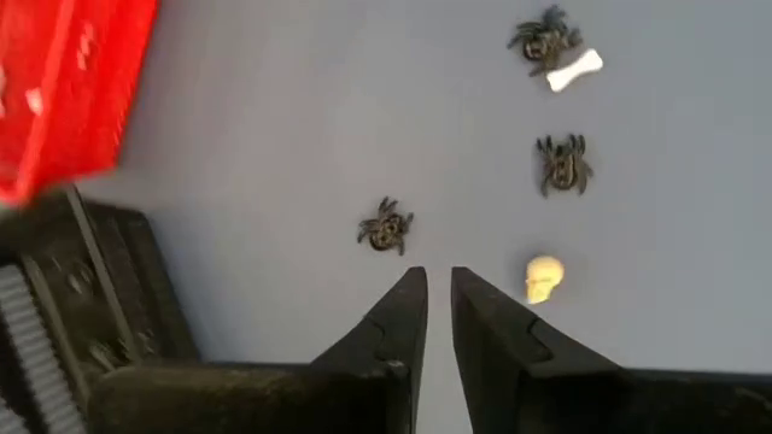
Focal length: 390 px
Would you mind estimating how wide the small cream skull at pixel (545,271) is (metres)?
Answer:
0.017 m.
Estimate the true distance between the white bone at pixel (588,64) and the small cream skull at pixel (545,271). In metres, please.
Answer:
0.101 m.
